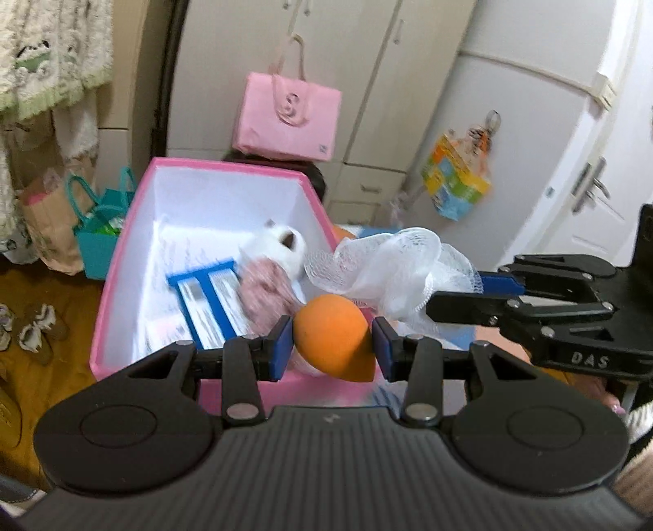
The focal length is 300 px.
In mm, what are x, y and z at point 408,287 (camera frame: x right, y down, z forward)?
(42, 18, 156)

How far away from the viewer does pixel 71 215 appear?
70.4 centimetres

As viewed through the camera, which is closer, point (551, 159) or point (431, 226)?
point (551, 159)

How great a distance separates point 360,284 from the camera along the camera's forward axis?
0.16 m

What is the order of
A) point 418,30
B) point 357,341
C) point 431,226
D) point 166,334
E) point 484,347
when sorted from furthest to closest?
point 431,226
point 418,30
point 166,334
point 357,341
point 484,347

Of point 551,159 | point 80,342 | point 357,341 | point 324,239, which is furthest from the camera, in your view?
point 80,342

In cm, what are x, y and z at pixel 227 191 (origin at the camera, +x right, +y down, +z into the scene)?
(-13.3, -8.0, 37.9)

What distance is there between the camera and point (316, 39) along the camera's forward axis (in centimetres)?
83.3

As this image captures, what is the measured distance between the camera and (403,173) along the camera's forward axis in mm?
1349

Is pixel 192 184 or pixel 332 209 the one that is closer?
pixel 192 184

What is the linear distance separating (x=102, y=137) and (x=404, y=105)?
120.2cm

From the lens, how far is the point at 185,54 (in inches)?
28.47

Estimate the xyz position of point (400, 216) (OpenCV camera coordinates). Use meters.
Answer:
(0.324, -0.164, 1.356)

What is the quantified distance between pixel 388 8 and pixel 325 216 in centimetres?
97.8

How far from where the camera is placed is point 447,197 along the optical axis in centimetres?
98.2

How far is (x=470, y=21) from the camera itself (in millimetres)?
934

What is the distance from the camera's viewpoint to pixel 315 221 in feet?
1.15

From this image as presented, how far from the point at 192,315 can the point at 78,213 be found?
0.82m

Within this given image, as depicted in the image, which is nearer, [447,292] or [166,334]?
[447,292]

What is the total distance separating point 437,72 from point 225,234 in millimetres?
1117

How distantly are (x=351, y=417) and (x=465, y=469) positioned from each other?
0.085ft

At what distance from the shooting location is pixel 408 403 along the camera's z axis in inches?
2.53

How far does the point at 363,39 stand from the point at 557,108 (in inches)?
27.10
